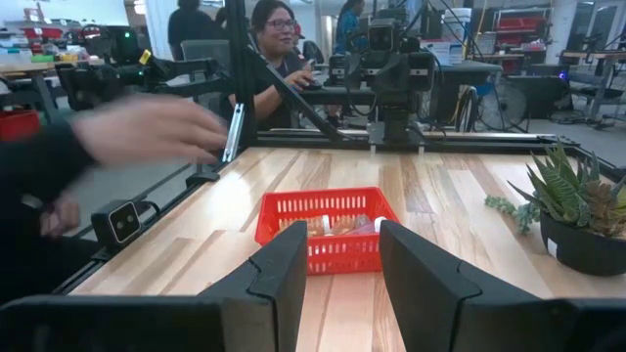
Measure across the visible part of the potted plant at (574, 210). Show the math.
Physical size ≈ 9.7 cm
Edges: (545, 248), (600, 177)
Size in the image = √((600 - 545)² + (248 - 177)²) = 90 px
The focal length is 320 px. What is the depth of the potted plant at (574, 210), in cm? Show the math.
Depth = focal length · physical size / size in the image = 320 · 9.7 / 90 = 34.5 cm
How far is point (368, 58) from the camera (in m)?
0.557
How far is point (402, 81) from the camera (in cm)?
53.3
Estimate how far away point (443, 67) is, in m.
1.272
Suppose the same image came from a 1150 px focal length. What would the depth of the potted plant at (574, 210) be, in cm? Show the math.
Depth = focal length · physical size / size in the image = 1150 · 9.7 / 90 = 123.9 cm
